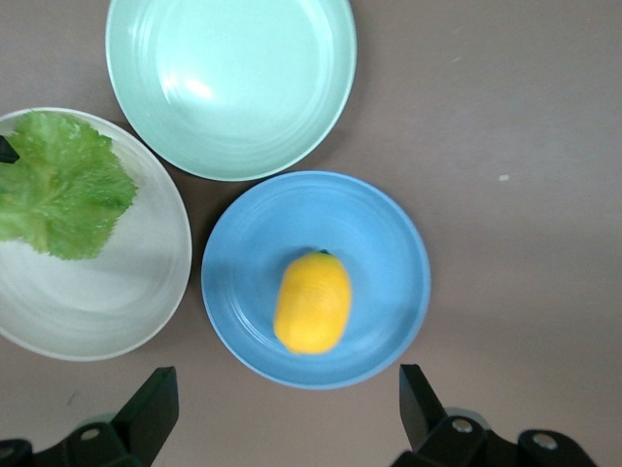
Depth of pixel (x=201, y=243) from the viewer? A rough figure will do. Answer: ~14 in
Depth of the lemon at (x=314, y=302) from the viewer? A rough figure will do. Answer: ~12 in
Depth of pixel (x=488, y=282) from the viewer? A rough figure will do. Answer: ~14 in
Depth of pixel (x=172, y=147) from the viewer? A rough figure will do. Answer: ~12 in
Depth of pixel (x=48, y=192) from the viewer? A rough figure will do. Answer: ~10 in
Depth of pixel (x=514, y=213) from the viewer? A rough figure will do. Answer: ~13 in
